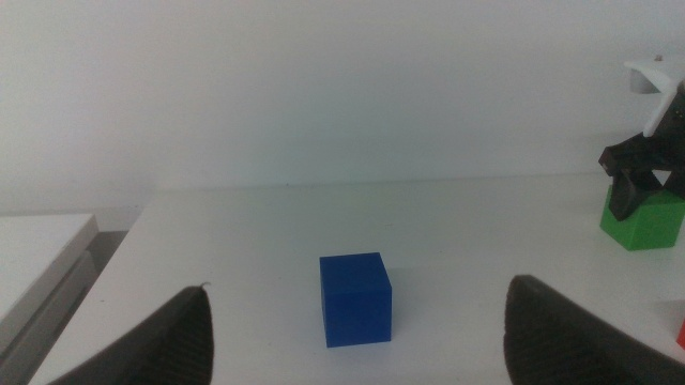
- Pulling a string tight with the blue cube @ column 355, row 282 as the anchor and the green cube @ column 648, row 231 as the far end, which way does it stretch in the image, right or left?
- Right
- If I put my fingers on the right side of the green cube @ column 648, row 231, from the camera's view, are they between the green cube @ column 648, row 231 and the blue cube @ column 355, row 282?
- No
